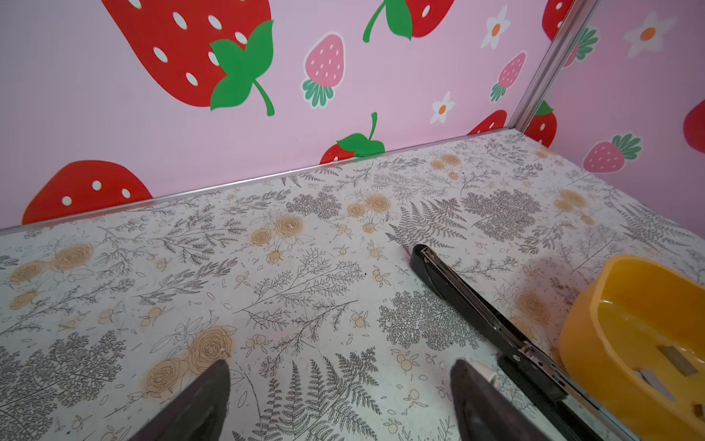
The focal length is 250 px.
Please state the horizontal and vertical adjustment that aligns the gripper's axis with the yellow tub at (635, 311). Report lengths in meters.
Right 0.351 m / down 0.122 m.
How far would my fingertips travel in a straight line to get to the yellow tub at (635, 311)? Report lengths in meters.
Approximately 0.403 m.
